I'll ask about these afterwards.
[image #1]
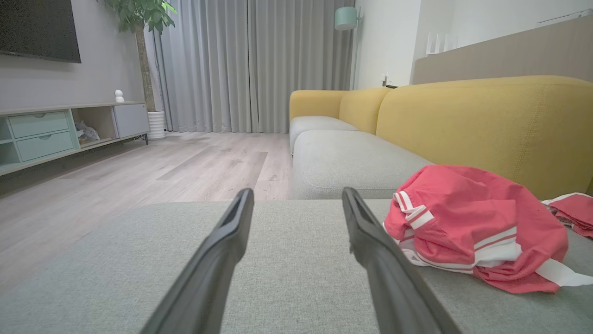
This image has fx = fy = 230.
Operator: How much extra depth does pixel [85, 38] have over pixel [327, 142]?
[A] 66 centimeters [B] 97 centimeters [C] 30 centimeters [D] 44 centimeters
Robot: [B]
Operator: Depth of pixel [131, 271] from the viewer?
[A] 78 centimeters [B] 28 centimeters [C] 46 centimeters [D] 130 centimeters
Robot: [B]
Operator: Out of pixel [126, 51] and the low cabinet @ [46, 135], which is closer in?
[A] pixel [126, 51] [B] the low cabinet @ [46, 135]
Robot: [B]
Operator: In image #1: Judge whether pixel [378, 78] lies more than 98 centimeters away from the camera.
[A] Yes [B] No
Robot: [A]
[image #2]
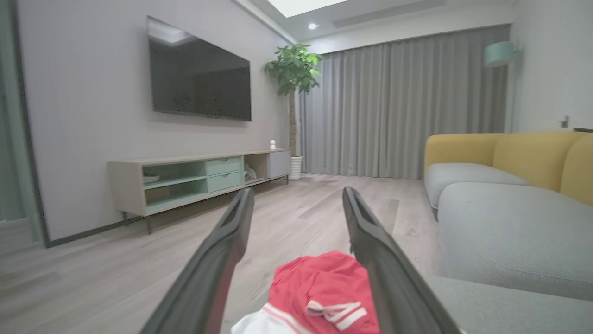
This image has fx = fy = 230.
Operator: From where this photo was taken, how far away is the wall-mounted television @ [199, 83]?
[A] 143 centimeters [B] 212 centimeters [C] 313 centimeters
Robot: [B]
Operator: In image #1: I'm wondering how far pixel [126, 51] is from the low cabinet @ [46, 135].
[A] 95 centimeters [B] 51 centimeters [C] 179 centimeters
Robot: [C]
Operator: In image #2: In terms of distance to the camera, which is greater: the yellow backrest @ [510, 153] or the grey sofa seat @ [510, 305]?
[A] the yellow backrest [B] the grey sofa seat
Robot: [A]
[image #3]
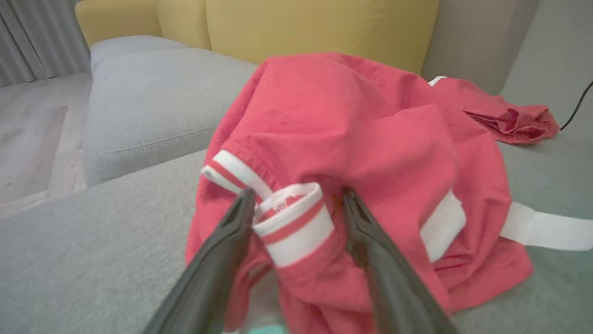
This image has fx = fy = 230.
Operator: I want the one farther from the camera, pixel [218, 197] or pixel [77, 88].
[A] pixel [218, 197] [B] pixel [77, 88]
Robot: [B]
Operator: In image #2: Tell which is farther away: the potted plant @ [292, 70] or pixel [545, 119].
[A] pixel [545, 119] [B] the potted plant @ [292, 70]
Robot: [B]
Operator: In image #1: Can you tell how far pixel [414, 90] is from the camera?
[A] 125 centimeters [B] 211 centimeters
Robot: [A]
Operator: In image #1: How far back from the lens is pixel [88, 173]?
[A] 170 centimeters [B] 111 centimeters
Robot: [A]
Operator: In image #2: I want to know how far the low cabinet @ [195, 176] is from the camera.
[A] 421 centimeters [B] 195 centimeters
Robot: [B]
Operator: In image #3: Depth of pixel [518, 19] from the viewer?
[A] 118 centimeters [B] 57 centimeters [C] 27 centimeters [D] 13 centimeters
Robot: [B]
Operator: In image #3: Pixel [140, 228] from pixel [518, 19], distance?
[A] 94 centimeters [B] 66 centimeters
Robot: [A]
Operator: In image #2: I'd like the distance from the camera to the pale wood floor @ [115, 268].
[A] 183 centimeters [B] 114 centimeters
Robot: [B]
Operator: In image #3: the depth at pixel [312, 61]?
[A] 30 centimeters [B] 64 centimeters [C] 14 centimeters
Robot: [C]
